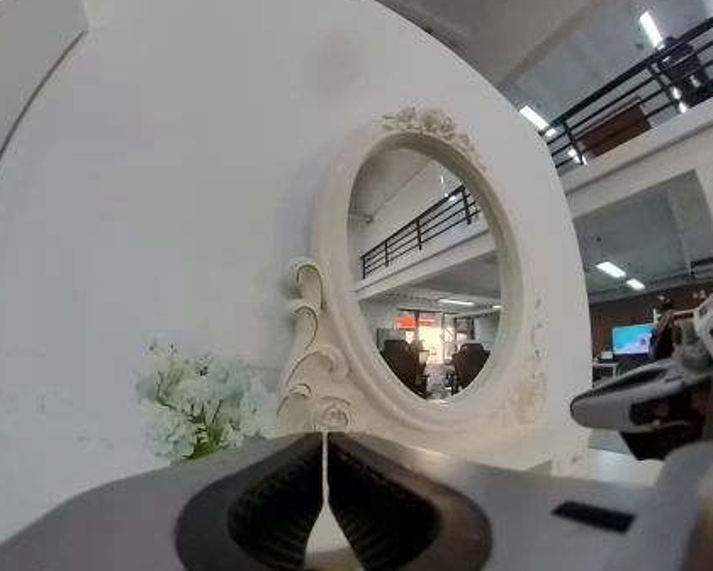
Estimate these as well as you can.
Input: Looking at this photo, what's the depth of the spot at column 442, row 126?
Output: Close to 569 millimeters.
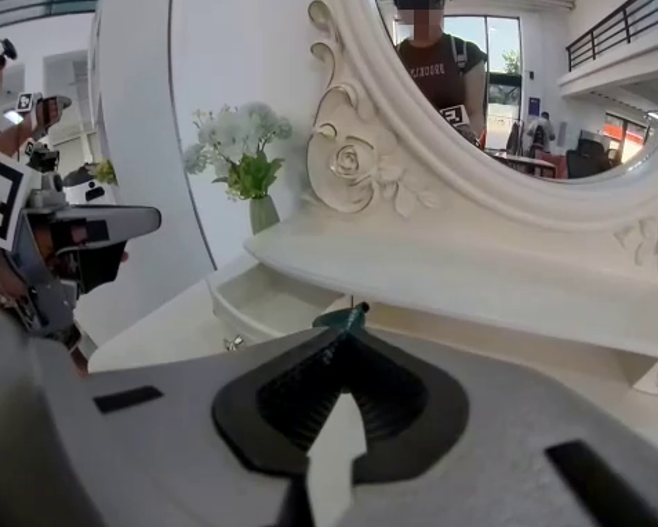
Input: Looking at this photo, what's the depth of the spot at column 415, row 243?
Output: Close to 257 millimeters.
